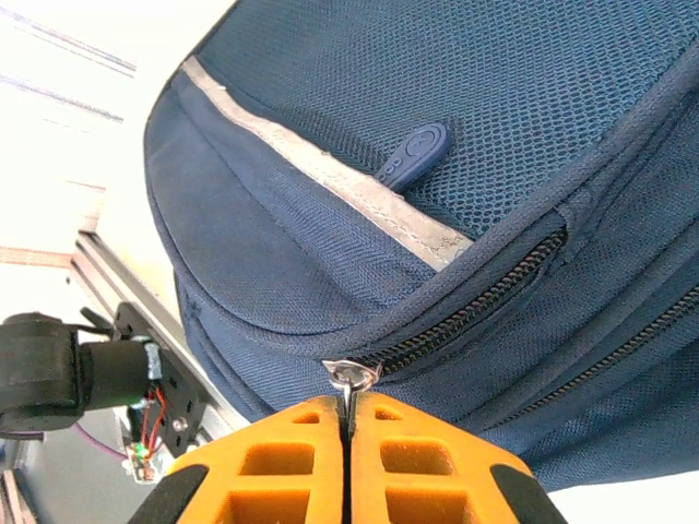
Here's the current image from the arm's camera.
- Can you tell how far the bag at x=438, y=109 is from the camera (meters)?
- 0.114 meters
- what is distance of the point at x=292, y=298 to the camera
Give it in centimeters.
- 10.4 centimeters
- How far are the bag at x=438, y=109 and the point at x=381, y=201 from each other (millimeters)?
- 33 millimeters
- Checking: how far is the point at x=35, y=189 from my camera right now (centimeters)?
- 57.9 centimeters
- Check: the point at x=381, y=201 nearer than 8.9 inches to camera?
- yes
